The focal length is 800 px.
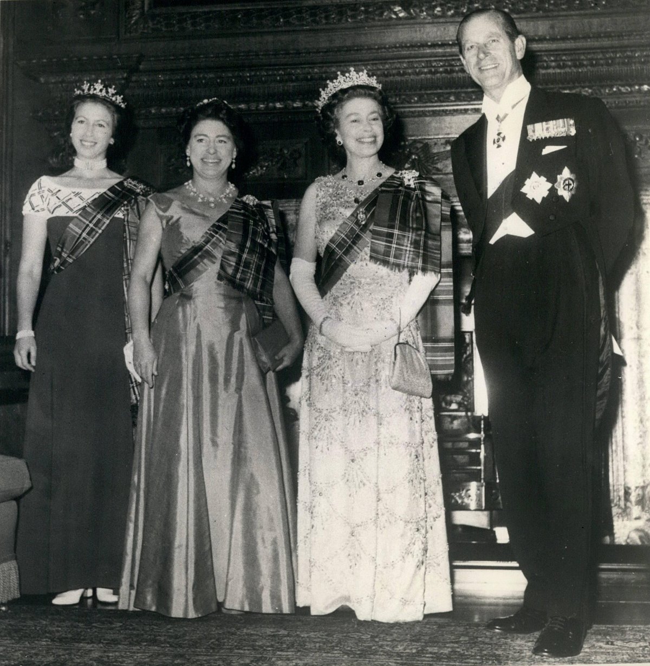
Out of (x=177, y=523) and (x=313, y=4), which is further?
(x=313, y=4)

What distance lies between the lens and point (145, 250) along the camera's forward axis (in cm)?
272

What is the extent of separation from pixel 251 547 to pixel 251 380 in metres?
0.53

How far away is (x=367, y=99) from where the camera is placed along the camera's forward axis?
2650mm

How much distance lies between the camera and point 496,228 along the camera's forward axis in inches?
92.6

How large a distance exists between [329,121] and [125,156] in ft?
4.77

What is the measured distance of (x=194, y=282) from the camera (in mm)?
2676

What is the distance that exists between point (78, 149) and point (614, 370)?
2052mm

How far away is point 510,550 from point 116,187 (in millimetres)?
2115

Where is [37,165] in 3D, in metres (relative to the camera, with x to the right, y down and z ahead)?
(-1.37, -0.80, 3.82)

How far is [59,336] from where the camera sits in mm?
2877

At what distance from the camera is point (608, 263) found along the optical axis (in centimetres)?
236

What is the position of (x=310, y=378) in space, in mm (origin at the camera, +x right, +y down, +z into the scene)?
(-49, 150, 2639)

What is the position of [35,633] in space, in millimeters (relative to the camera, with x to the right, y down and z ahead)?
(-863, 894, 2385)

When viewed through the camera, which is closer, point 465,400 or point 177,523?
point 177,523

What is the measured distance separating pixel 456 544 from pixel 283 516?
115 cm

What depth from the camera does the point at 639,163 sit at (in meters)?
3.48

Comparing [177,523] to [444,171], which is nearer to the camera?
[177,523]

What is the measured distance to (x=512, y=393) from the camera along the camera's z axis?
230 centimetres

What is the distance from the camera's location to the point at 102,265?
291 centimetres

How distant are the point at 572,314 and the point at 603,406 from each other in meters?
0.30
